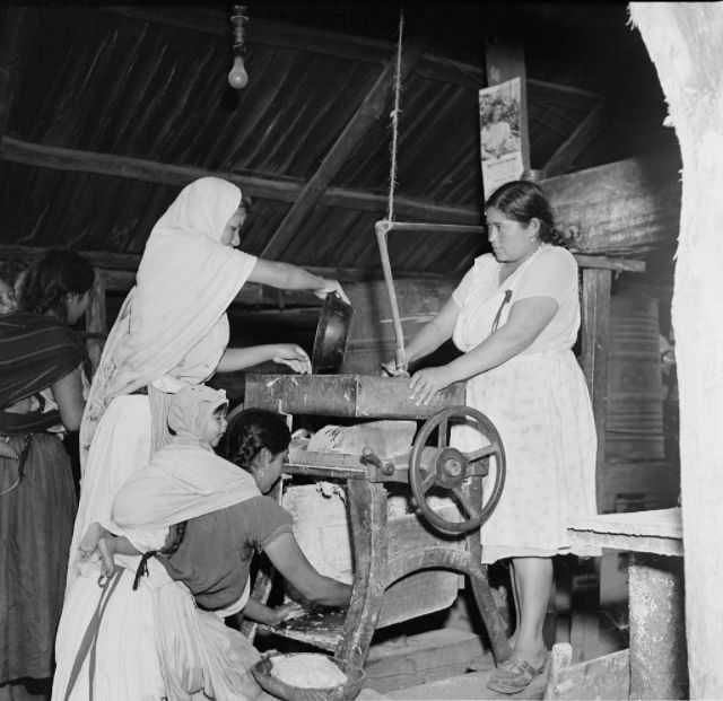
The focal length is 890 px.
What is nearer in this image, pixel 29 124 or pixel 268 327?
pixel 29 124

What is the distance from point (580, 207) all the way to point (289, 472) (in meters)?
2.21

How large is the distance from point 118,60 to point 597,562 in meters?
3.99

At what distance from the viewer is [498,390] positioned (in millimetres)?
3732

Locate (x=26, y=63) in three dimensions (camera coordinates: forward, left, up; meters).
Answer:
(5.04, 1.89, 1.62)

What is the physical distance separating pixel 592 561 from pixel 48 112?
4135 millimetres

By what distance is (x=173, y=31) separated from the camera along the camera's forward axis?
208 inches

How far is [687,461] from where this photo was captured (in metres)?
2.14

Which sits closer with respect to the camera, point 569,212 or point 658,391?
point 569,212

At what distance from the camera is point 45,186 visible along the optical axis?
19.2 feet

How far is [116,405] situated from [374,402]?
42.4 inches

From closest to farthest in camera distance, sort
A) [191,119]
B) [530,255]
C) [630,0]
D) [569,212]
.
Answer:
[630,0], [530,255], [569,212], [191,119]

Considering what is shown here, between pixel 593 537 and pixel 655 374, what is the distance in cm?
432

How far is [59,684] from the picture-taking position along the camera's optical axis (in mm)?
3207

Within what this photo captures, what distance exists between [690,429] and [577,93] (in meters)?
5.14

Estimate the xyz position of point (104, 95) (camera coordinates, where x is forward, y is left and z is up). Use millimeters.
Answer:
(5445, 1565, 1555)

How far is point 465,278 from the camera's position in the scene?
421 cm

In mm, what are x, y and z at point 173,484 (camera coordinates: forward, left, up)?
(3277, 689, -493)

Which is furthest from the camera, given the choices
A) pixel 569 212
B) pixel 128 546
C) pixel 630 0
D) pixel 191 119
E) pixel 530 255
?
pixel 191 119

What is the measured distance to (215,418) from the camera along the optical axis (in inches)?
138

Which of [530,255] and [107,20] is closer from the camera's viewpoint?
[530,255]

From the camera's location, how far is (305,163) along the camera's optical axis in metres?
6.54

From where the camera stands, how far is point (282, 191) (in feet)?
21.7
